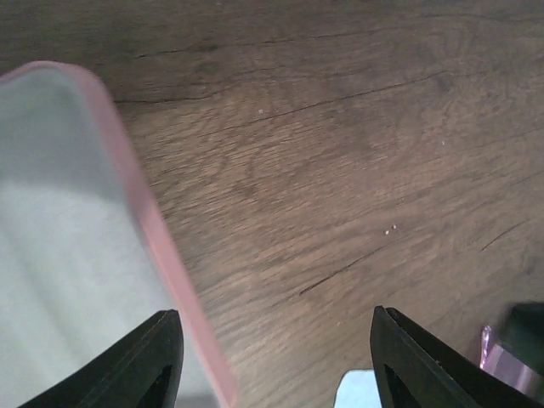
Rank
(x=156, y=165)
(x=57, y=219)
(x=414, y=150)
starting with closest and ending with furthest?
(x=57, y=219) < (x=156, y=165) < (x=414, y=150)

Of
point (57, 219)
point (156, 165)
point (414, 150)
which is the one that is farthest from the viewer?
point (414, 150)

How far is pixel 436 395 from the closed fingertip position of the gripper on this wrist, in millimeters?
46

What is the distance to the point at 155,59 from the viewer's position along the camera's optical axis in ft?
0.547

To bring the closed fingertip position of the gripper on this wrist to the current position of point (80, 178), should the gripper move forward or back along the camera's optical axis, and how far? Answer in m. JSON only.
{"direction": "forward", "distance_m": 0.050}

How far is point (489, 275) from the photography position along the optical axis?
0.313 m

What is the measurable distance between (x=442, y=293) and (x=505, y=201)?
11.3cm

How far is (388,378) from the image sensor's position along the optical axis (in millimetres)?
82

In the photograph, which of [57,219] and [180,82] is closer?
[57,219]

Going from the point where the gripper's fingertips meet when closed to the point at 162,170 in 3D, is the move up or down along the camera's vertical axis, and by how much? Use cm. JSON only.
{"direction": "up", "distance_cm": 5.4}

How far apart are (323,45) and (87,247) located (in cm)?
17.8

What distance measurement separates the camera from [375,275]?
247 millimetres

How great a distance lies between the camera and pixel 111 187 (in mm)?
146

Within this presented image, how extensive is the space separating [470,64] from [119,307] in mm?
312

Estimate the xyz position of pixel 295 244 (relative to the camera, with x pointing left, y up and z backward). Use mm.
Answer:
(-13, -24, -213)

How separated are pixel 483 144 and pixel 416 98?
91 millimetres

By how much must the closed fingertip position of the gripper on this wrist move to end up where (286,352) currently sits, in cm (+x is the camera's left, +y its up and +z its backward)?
(-0.6, -6.1, -12.2)

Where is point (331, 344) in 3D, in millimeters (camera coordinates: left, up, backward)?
(-40, -97, -234)

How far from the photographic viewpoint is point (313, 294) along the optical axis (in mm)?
223

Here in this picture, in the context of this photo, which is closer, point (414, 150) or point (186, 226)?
point (186, 226)

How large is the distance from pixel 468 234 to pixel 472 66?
0.468 ft

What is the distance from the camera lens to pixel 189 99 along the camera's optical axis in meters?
0.176

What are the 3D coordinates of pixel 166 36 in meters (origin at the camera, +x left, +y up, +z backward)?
(0.056, 0.087, -0.168)

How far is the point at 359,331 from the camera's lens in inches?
9.66

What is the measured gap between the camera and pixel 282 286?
21.2cm

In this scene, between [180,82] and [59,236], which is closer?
[59,236]
